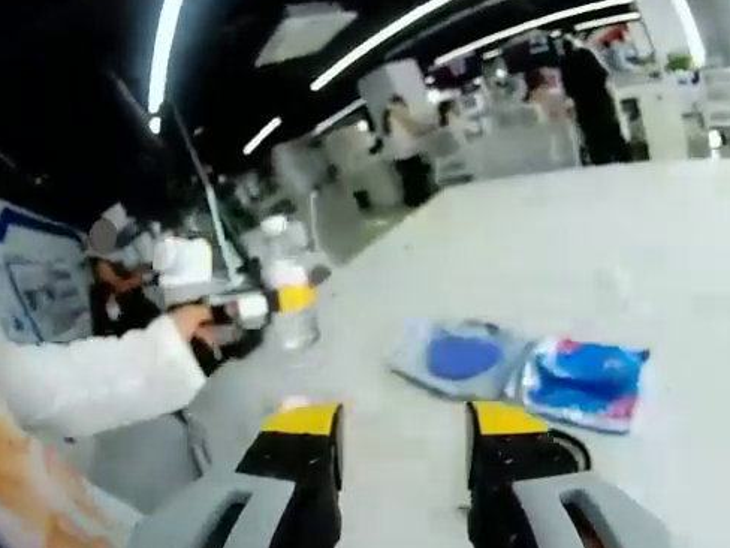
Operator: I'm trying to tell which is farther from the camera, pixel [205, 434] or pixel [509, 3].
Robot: Pixel [509, 3].
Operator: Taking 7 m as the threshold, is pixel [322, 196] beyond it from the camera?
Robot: No.
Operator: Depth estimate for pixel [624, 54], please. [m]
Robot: About 2.58 m.
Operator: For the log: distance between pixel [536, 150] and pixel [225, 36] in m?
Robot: About 3.18 m.
